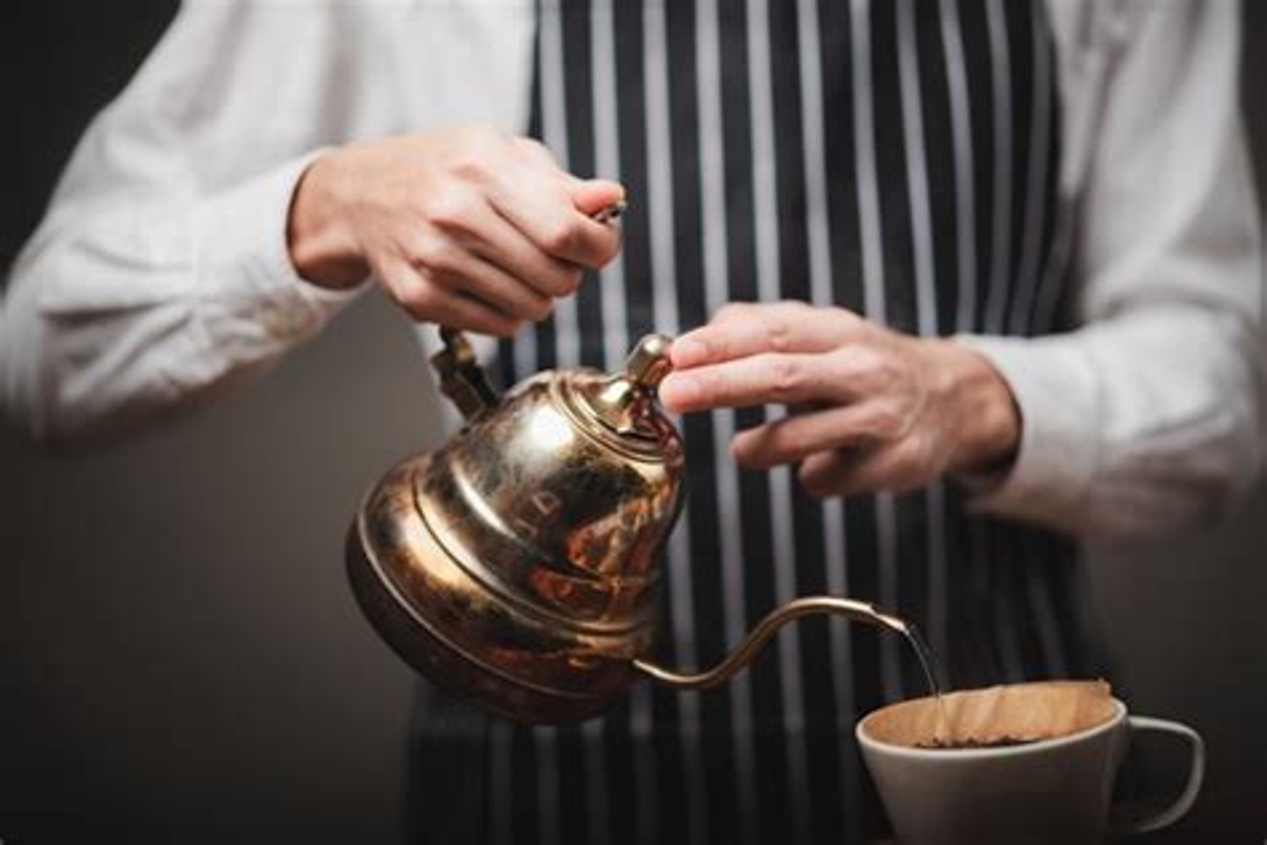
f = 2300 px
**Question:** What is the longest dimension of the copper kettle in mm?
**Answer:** 270

